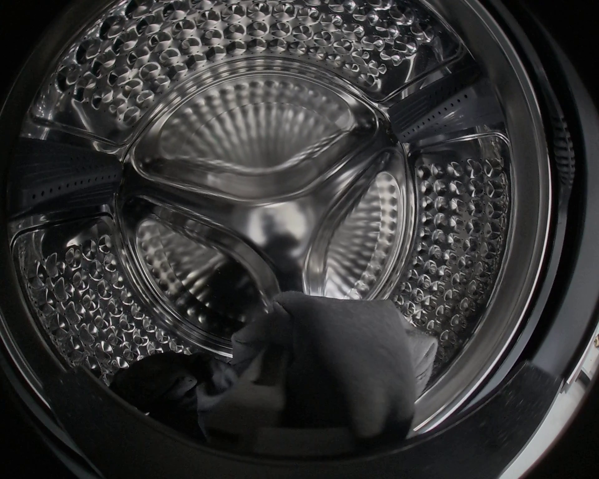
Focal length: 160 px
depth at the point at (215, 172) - 17.3 cm
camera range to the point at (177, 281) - 22.1 cm
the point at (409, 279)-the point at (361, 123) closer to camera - the point at (361, 123)
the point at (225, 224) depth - 19.1 cm
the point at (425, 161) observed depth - 19.9 cm
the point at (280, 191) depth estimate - 19.0 cm
